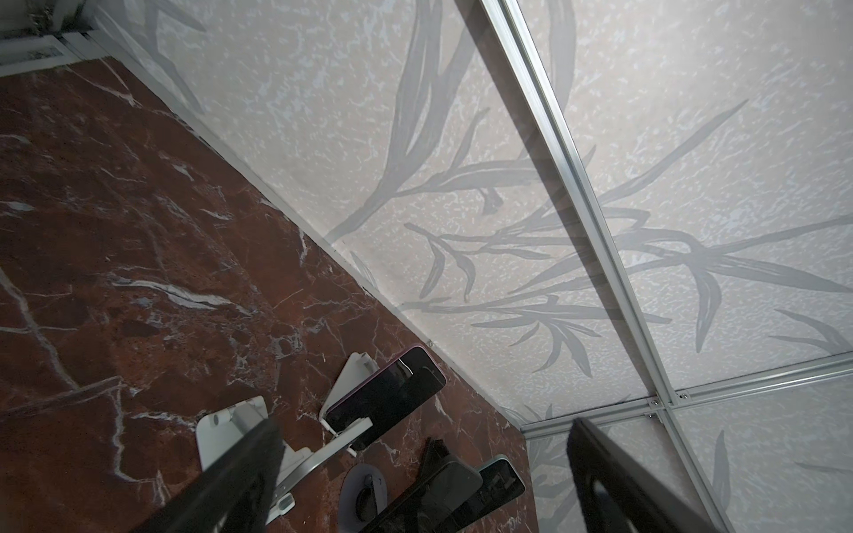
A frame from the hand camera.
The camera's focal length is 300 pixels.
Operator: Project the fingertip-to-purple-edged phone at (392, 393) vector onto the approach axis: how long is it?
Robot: about 20.5 cm
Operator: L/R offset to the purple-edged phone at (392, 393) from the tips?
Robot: left: 3.7 cm
